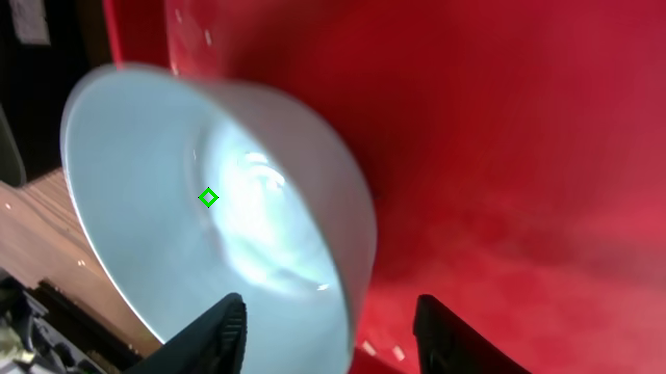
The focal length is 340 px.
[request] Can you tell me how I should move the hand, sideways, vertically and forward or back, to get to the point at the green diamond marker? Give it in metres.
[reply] left by 0.055 m, then up by 0.002 m, then forward by 0.065 m
